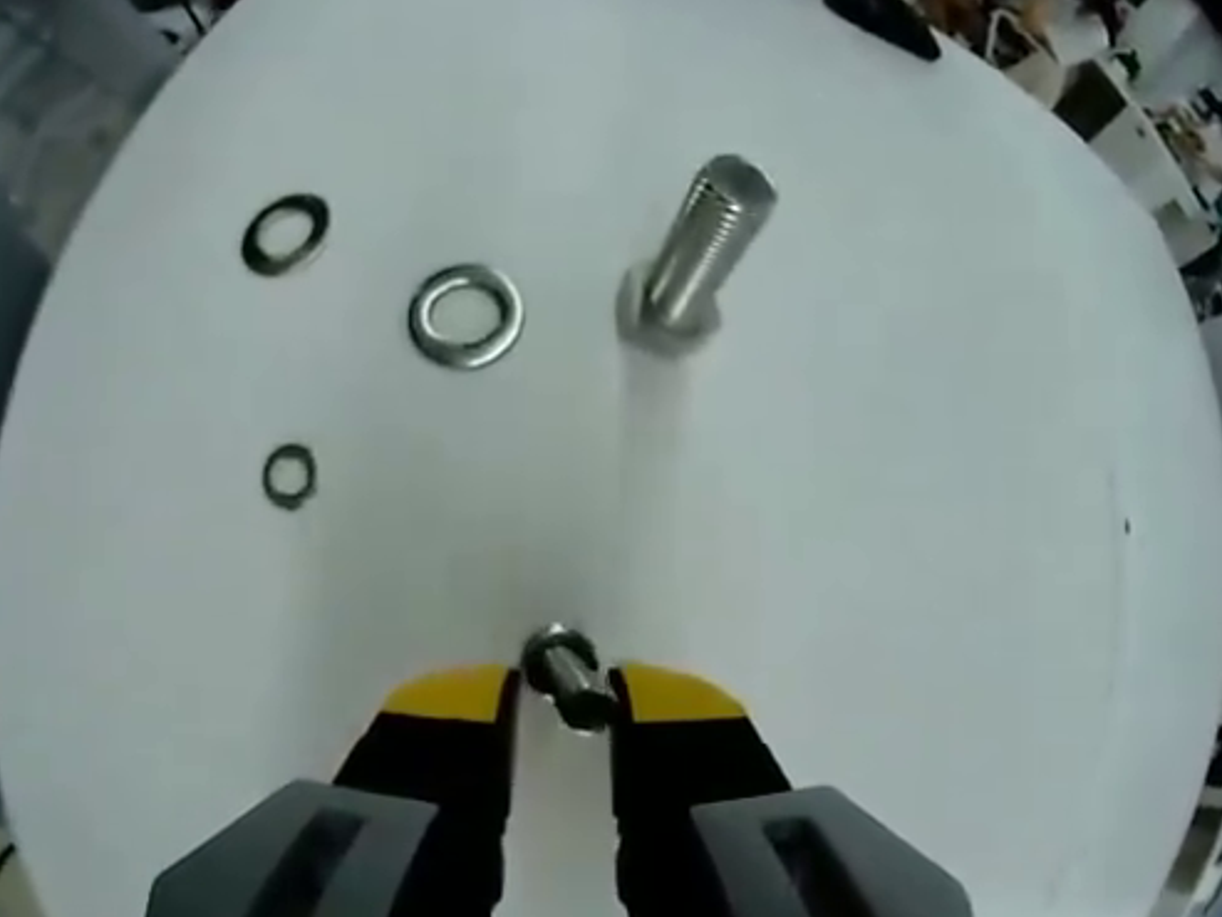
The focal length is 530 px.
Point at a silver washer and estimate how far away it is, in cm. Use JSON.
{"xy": [459, 353], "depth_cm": 15.1}
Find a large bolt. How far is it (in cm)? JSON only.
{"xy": [668, 313], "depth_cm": 14.3}
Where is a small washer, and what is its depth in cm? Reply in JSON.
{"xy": [311, 204], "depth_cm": 16.3}
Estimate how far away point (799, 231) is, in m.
0.176
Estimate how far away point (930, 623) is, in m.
0.141
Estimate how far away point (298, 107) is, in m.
0.179
